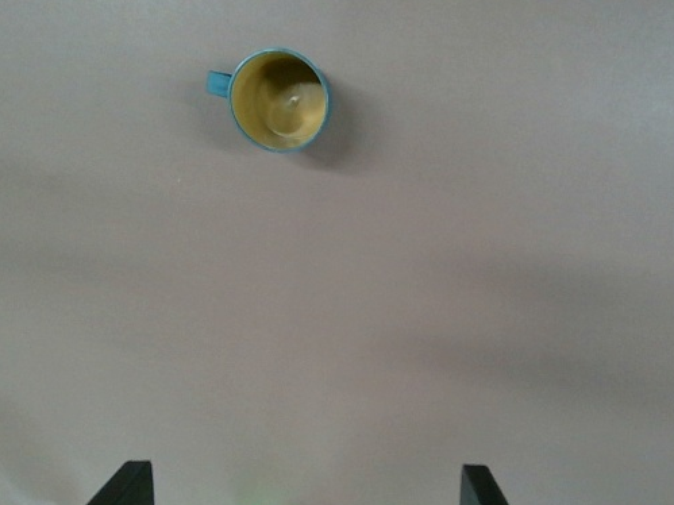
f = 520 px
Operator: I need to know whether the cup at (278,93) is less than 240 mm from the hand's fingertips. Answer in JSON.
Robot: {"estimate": false}
